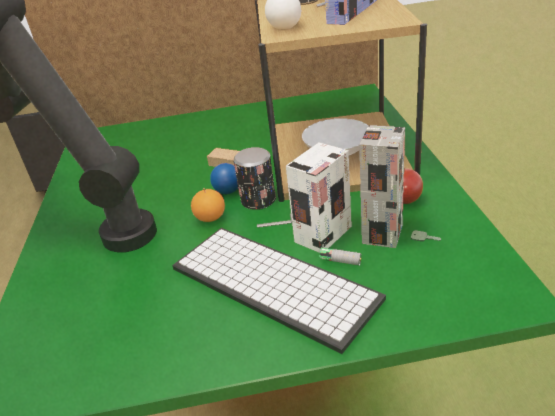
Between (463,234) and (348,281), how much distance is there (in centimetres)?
24.8

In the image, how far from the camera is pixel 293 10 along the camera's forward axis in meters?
0.940

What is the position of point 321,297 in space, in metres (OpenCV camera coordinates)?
(0.069, 0.141, 0.834)

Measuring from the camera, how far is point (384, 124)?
1.309 m

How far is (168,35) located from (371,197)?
82.0 centimetres

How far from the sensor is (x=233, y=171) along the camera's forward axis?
1117 mm

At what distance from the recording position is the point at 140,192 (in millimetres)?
1199

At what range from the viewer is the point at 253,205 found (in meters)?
1.078

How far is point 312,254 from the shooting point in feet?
3.120

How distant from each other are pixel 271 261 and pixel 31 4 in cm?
94.6

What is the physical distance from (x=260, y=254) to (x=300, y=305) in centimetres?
15.0

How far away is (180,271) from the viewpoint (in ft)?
3.091

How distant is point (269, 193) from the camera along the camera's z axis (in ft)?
3.526

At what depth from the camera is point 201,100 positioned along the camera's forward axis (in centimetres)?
152.9

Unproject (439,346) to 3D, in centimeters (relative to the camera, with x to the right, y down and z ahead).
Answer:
(23.3, 19.9, 75.6)

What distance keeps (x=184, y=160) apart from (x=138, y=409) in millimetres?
693

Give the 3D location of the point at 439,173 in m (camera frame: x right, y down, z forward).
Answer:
(0.347, -0.074, 1.127)

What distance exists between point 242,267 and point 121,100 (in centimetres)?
80.3
